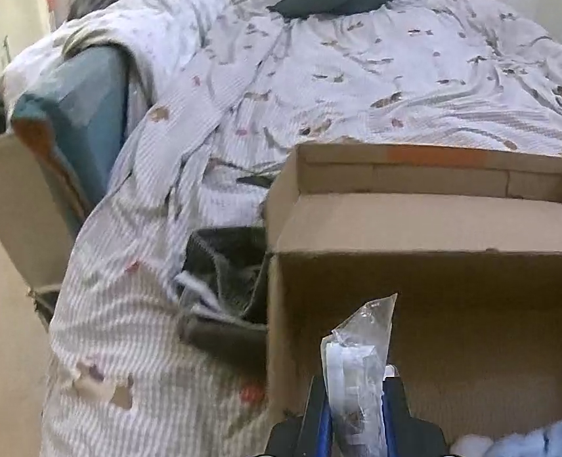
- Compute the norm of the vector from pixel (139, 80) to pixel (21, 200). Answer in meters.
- 0.368 meters
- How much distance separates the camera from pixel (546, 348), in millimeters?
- 266 millimeters
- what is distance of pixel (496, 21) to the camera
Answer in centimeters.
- 112.3 centimeters
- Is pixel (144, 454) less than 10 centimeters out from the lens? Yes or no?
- no
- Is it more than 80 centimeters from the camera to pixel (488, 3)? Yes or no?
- yes
